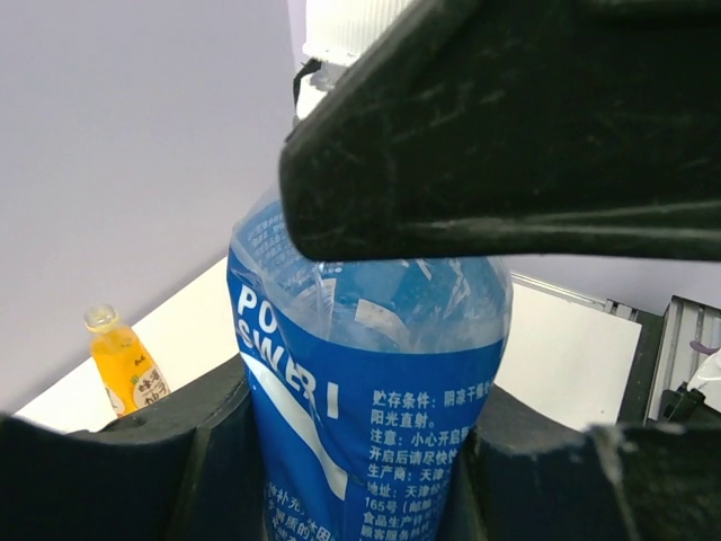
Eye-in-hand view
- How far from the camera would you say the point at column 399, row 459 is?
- about 70 mm
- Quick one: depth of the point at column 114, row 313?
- about 516 mm
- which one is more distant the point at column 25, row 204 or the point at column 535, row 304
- the point at column 535, row 304
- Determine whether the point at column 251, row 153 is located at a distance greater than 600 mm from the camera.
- yes
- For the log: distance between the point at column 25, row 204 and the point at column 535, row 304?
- about 734 mm
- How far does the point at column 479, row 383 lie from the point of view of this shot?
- about 70 mm
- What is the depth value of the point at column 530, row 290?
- about 818 mm
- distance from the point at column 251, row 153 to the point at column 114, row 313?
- about 476 mm
